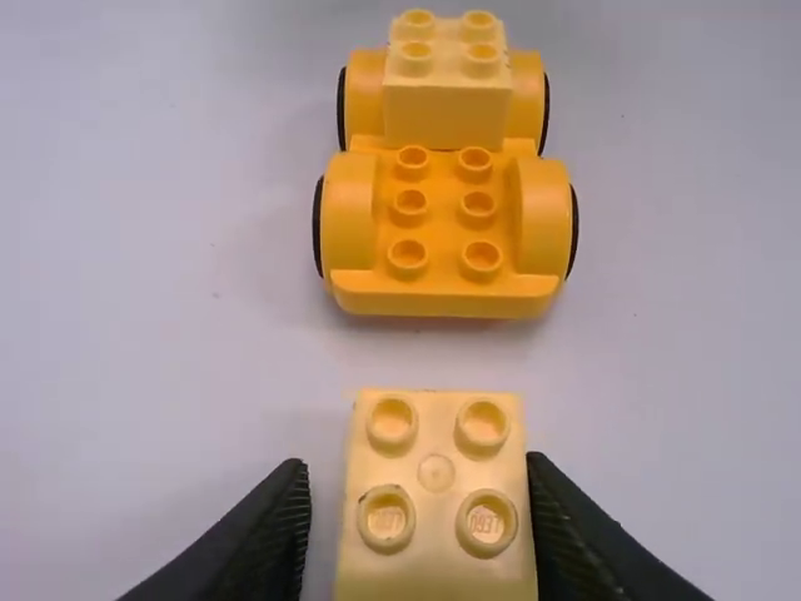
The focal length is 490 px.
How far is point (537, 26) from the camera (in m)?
0.208
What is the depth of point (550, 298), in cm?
10.8
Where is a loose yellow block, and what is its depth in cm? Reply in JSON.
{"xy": [434, 557], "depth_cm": 7.7}
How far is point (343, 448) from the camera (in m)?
0.107
